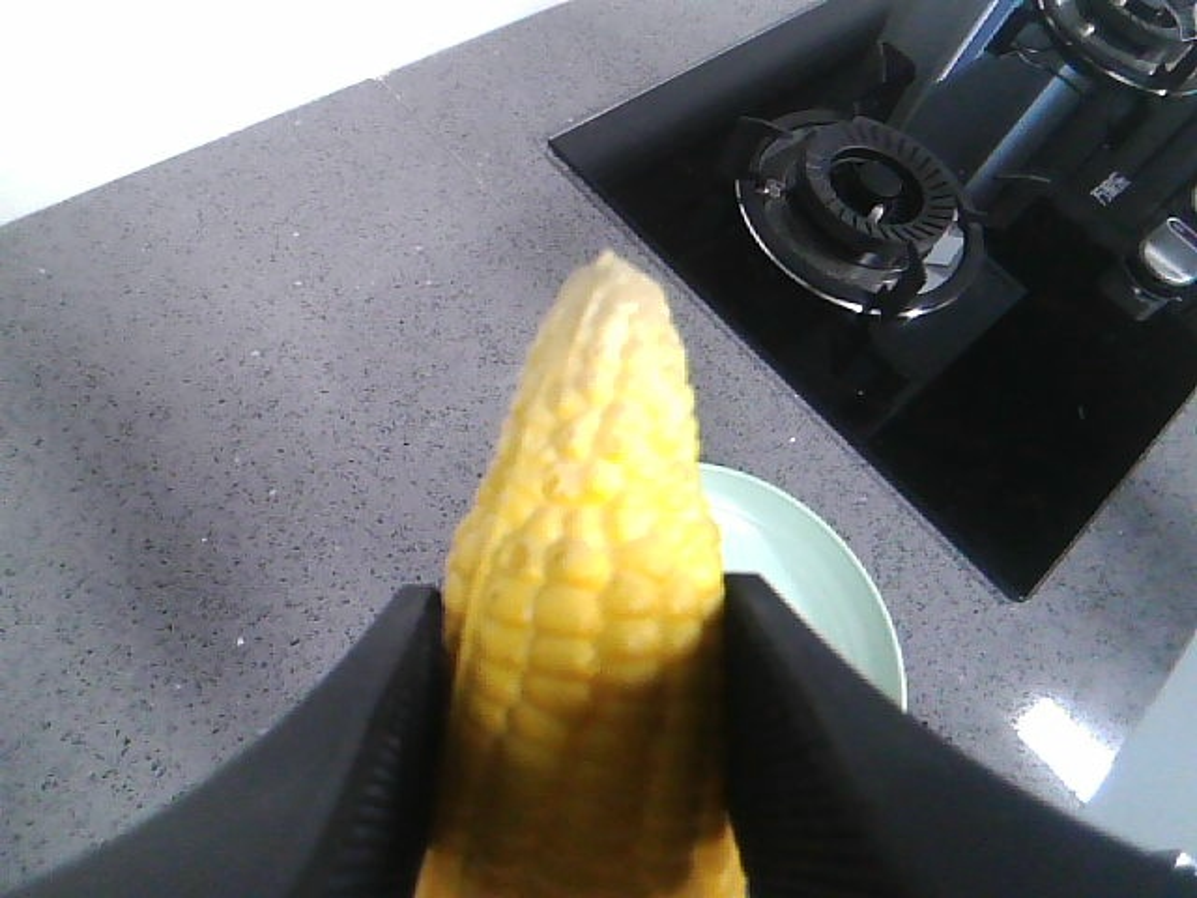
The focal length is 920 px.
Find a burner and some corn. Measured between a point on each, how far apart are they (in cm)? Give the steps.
Burner: at (850, 204), depth ≈ 60.3 cm
Corn: at (584, 571), depth ≈ 9.9 cm
Offset in the image plane ≈ 22.6 cm
Depth offset = 60.3 − 9.9 = 50.4 cm
Straight-line distance = √(offset in the image plane² + depth offset²) = √(22.6² + 50.4²) = 55.2 cm
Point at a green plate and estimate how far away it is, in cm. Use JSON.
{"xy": [775, 537], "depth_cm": 48.1}
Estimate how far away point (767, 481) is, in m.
0.513
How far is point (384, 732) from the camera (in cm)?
8.5
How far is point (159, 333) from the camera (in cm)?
48.0
